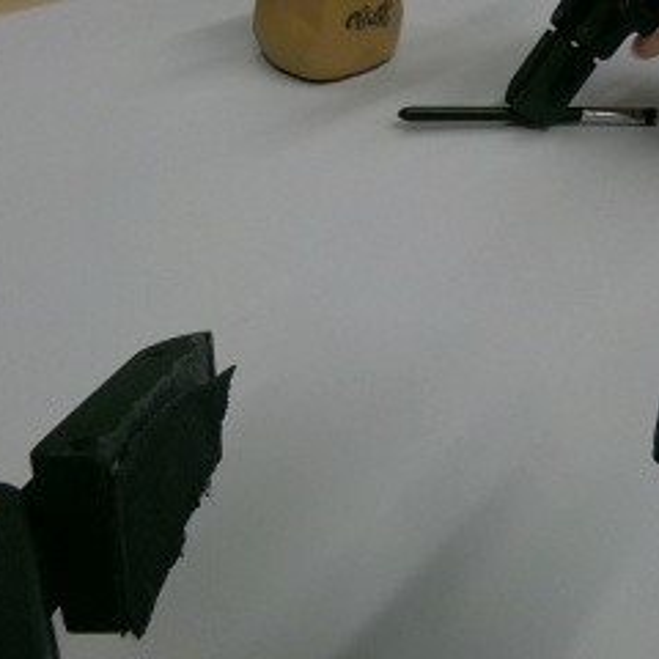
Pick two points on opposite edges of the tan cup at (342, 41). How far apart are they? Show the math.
True span ≈ 7.8 cm
Opposite edges: (256, 41), (396, 41)
Span in the image = 396 − 256 = 140 px
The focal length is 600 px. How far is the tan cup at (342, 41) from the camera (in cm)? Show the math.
Distance from the camera = focal length × true span / span in the image = 600 × 7.8 / 140 = 33.4 cm
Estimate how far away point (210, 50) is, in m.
0.342
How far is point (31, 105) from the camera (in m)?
0.290
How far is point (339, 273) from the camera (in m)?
0.236
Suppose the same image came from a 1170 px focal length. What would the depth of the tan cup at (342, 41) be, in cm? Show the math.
Distance from the camera = focal length × true span / span in the image = 1170 × 7.8 / 140 = 65.2 cm
